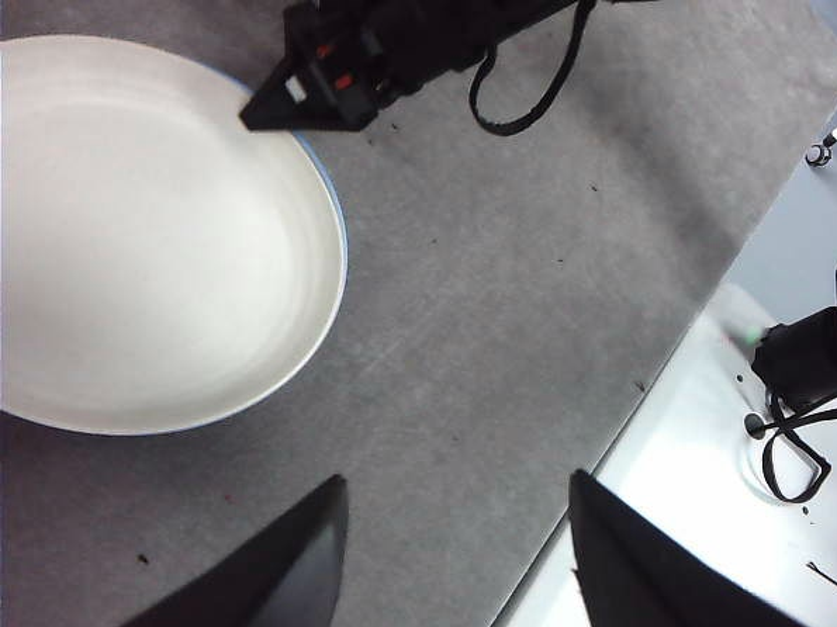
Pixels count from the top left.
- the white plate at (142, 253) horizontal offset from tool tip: 15 centimetres left
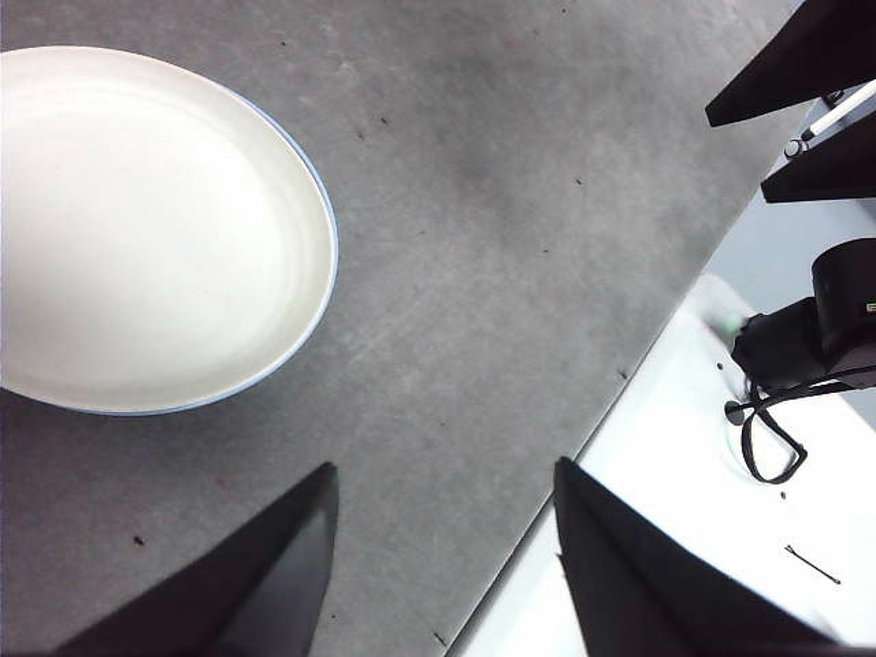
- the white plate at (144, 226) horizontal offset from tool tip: 16 centimetres left
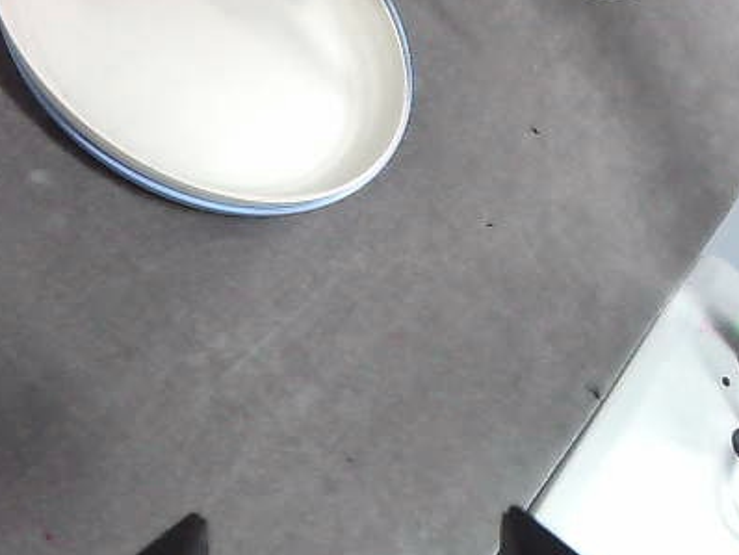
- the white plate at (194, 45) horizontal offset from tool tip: 8 centimetres left
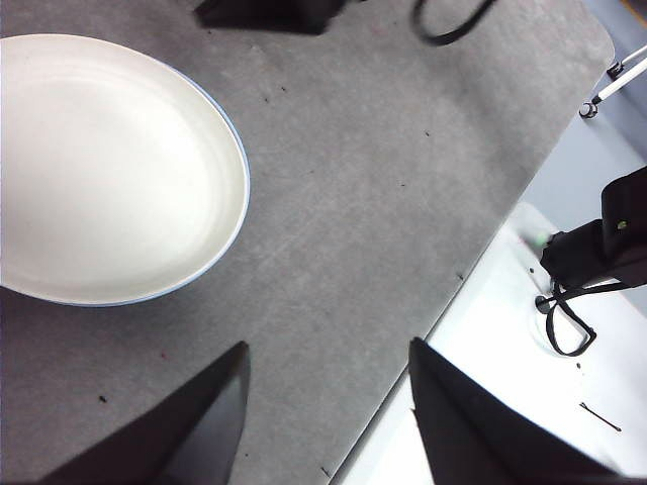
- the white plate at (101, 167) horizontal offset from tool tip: 16 centimetres left
